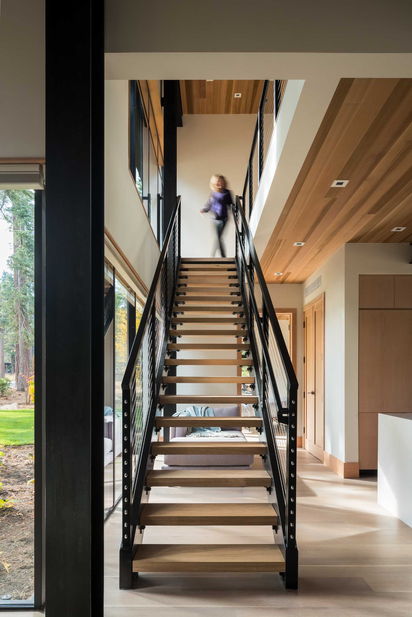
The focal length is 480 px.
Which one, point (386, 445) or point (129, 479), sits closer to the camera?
point (129, 479)

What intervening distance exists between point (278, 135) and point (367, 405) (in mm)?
4164

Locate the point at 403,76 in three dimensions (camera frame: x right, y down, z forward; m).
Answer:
(1.11, -1.31, 2.70)

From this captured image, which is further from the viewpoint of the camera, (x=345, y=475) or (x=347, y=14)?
(x=345, y=475)

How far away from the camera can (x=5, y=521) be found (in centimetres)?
266

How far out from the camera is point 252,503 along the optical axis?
13.6ft

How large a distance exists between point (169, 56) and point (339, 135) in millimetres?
1502

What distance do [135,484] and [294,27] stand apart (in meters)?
2.87

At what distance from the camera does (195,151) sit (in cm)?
999

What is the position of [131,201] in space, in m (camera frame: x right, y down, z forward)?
(-0.73, -1.04, 4.68)

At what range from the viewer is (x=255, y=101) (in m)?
9.43

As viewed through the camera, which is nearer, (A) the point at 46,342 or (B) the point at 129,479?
(A) the point at 46,342

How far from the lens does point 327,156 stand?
3.86m

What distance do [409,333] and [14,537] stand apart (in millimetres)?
5672

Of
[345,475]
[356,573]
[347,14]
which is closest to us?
[347,14]

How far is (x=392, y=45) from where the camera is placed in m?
2.51

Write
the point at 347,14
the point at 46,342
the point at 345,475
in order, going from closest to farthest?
1. the point at 46,342
2. the point at 347,14
3. the point at 345,475

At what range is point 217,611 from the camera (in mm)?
2670

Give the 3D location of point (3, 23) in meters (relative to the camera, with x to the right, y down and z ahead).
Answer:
(-1.10, -1.56, 2.62)

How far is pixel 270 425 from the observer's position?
143 inches

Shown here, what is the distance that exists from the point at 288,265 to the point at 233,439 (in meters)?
2.98

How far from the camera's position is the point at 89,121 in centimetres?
221

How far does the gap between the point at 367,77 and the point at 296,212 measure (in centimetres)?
255
